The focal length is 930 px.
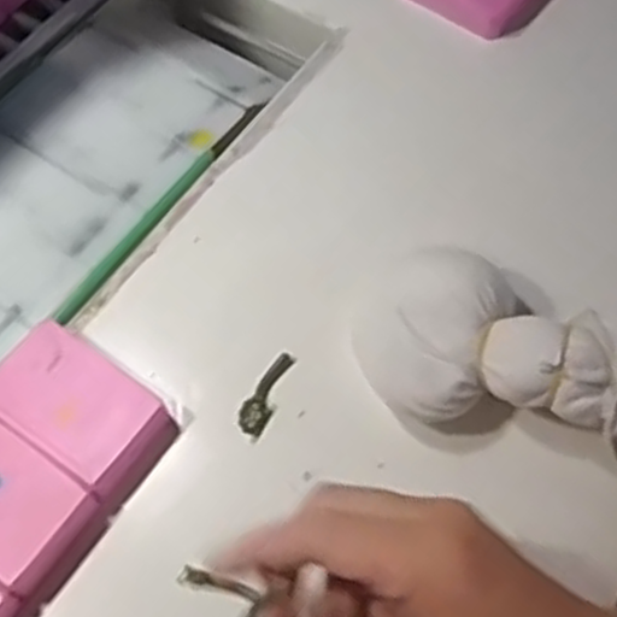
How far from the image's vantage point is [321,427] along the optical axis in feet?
1.326

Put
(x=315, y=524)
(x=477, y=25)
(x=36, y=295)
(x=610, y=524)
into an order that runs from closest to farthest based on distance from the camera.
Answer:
(x=315, y=524) → (x=610, y=524) → (x=36, y=295) → (x=477, y=25)

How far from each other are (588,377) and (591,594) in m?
0.086

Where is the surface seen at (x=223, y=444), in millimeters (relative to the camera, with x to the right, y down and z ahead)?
(-35, 55, 402)

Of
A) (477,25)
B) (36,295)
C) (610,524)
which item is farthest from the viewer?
(477,25)

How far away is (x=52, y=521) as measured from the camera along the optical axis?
0.379 metres

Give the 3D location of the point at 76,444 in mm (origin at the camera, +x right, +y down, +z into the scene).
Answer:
(-93, 53, 390)

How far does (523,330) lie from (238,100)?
0.658 ft

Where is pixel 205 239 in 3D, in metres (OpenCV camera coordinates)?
(-0.050, -0.035, 0.451)

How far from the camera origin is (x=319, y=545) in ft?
1.054

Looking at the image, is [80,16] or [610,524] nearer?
[610,524]

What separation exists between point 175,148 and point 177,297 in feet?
0.261

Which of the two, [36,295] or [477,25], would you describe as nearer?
[36,295]

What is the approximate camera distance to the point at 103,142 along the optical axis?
466 millimetres

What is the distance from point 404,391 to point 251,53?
24.4 cm

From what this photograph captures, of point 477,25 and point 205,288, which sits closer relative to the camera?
point 205,288

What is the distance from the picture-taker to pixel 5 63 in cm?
50.4

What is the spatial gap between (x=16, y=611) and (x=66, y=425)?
7.0 centimetres

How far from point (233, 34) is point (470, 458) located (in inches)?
11.06

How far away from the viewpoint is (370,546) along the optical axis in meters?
0.314

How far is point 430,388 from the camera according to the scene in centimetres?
37.7

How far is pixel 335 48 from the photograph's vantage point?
1.624ft

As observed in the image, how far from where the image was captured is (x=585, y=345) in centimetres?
35.8
